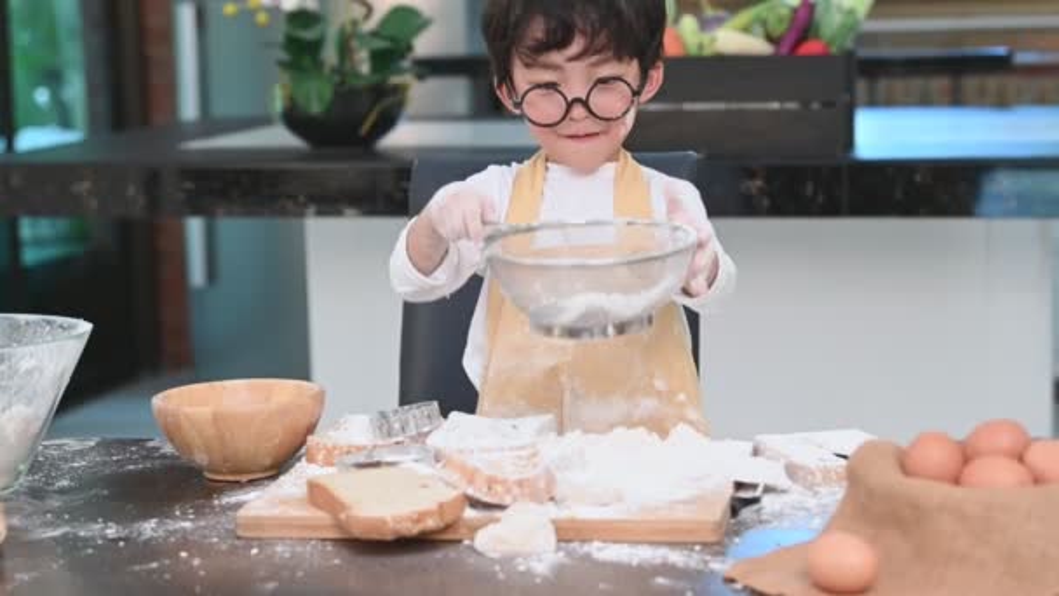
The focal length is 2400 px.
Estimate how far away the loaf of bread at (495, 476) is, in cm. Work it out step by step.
Edges: (443, 474), (552, 472)
True size across the view ≈ 8.9 cm
Apparent size = √((552 − 443)² + (474 − 472)²) = 109 px
Distance from the camera = focal length × true size ÷ apparent size = 2400 × 8.9 ÷ 109 = 196.0 cm
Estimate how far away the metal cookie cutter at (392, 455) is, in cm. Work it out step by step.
Edges: (338, 462), (435, 458)
True size across the view ≈ 8.3 cm
Apparent size = √((435 − 338)² + (462 − 458)²) = 97 px
Distance from the camera = focal length × true size ÷ apparent size = 2400 × 8.3 ÷ 97 = 205.4 cm
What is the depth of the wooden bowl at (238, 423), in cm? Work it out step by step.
Edges: (152, 414), (324, 406)
True size across the view ≈ 15.0 cm
Apparent size = √((324 − 152)² + (414 − 406)²) = 172 px
Distance from the camera = focal length × true size ÷ apparent size = 2400 × 15.0 ÷ 172 = 209.3 cm
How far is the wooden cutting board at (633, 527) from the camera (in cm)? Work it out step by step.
Edges: (237, 518), (730, 518)
True size across the view ≈ 39.5 cm
Apparent size = 730 − 237 = 493 px
Distance from the camera = focal length × true size ÷ apparent size = 2400 × 39.5 ÷ 493 = 192.3 cm
